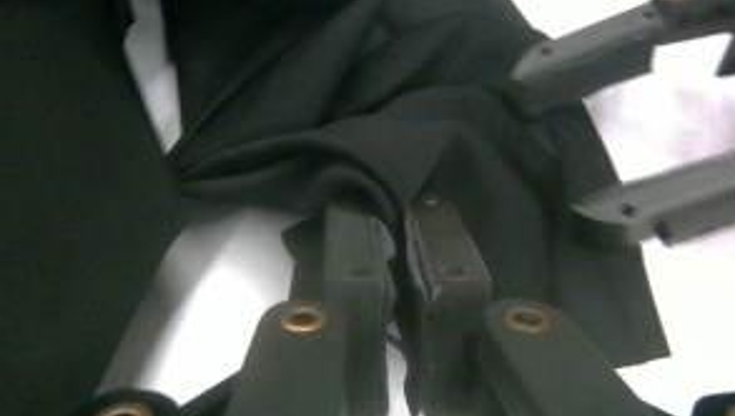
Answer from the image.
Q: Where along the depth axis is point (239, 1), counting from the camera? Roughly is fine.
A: It's about 5 inches away.
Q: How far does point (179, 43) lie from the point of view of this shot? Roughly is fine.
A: Depth: 5 inches.
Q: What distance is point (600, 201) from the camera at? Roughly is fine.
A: Somewhere near 5 inches.
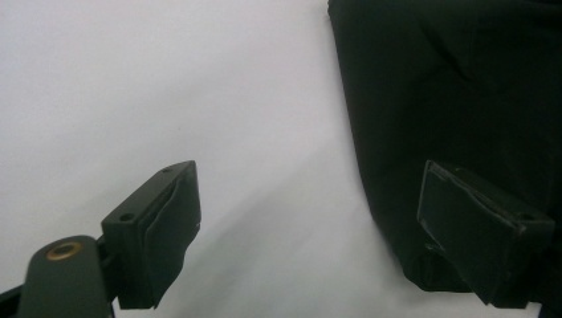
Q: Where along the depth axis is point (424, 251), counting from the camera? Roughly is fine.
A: It's about 5 inches away.
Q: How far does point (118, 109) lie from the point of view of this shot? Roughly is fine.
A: Depth: 6 inches.
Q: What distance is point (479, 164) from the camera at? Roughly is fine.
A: Somewhere near 7 inches.
